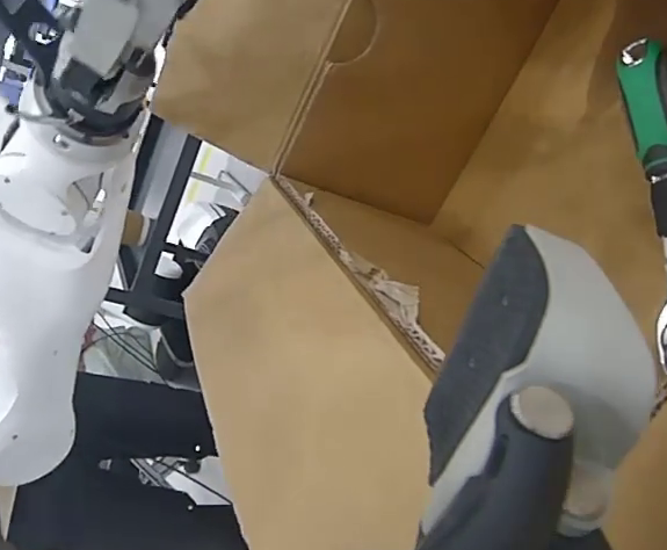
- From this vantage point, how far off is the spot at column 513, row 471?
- 8 centimetres
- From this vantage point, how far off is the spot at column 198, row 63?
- 40 centimetres
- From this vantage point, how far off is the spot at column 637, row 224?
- 35 centimetres
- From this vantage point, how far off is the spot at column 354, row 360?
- 27 centimetres
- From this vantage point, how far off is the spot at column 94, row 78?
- 28 centimetres
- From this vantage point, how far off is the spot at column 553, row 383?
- 8 centimetres
